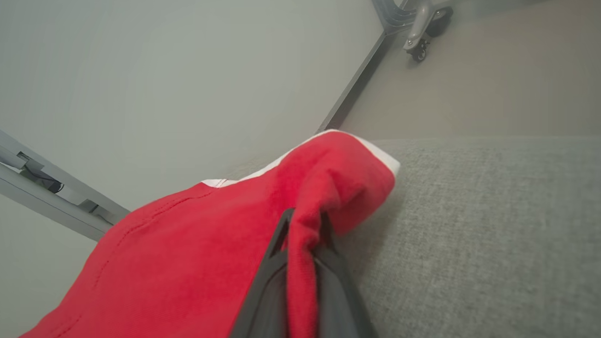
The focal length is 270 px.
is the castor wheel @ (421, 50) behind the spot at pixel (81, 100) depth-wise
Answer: yes
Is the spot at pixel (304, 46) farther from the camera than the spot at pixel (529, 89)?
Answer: yes
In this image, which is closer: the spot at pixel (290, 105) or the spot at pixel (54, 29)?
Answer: spot at pixel (54, 29)
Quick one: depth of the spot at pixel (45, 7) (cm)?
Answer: 39.3
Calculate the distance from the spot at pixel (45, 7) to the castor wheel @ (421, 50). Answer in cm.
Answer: 92.1
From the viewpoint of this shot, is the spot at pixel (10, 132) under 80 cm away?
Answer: yes
